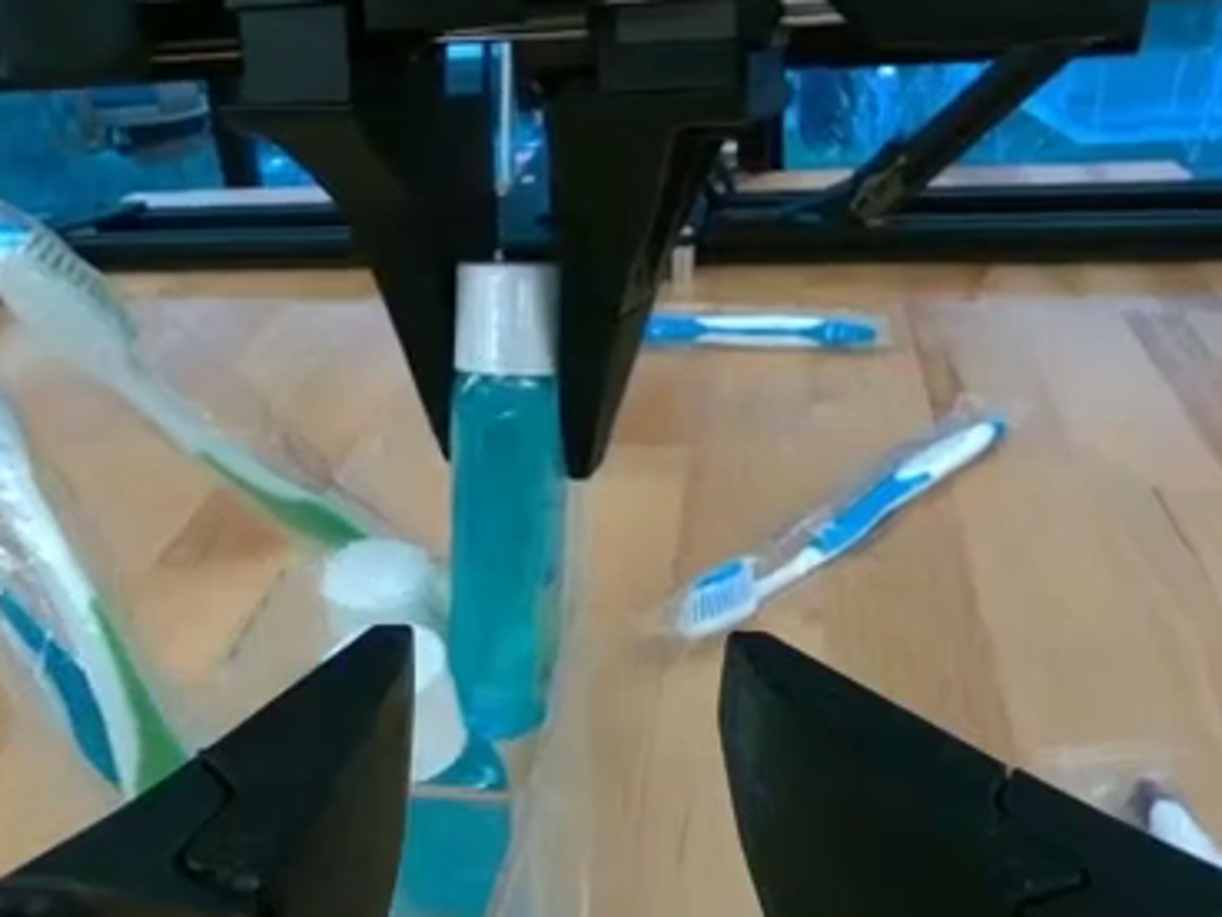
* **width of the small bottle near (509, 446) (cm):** 2
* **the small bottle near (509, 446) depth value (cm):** 20
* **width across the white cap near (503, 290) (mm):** 17
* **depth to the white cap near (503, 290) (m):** 0.19
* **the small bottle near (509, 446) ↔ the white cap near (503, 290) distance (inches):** 1
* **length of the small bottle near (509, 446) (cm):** 9
